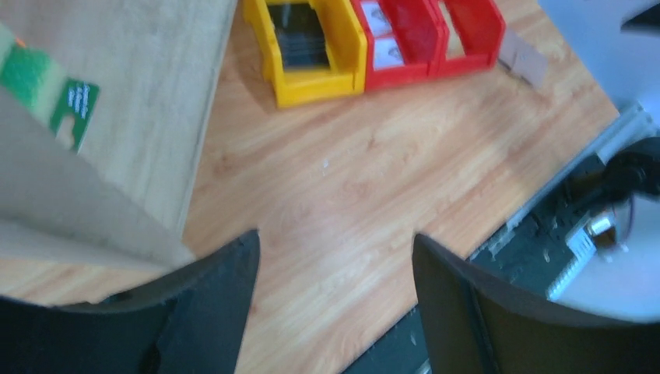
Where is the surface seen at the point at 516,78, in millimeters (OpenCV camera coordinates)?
(317, -197, 587)

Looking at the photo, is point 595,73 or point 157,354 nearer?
point 157,354

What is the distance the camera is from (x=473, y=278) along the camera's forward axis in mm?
89

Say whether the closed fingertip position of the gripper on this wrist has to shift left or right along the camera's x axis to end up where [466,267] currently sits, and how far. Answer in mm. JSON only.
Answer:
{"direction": "right", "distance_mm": 40}

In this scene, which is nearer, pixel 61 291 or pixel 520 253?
pixel 61 291

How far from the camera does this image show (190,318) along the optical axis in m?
0.08

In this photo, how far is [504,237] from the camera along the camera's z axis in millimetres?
493

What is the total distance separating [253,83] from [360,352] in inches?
14.11

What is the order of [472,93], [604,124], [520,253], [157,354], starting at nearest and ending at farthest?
[157,354]
[520,253]
[472,93]
[604,124]

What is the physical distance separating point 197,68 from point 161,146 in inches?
2.08

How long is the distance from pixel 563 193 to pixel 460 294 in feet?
1.86

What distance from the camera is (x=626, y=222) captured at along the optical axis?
1.872ft

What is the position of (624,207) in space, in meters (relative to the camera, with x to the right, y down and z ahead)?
(0.501, 0.030, 0.577)

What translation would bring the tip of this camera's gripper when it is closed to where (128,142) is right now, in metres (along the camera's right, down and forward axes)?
(-0.107, -0.043, 0.025)

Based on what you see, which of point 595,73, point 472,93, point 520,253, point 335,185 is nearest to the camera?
point 335,185

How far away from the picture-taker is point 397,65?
1.501 ft

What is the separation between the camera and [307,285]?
0.39 metres

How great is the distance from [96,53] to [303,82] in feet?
0.82

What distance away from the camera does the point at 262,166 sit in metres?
0.41

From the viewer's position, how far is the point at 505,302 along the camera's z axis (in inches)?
2.74

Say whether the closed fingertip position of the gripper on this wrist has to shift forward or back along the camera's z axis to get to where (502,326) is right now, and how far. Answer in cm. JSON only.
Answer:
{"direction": "back", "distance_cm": 8.2}

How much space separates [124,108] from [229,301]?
13.1 centimetres

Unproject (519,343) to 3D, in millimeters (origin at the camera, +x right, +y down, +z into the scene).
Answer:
(34, 28, 62)

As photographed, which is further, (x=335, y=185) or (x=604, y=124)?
(x=604, y=124)

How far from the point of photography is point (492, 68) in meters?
0.57

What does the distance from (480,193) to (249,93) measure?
35.9cm

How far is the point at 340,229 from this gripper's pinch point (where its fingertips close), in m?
0.28
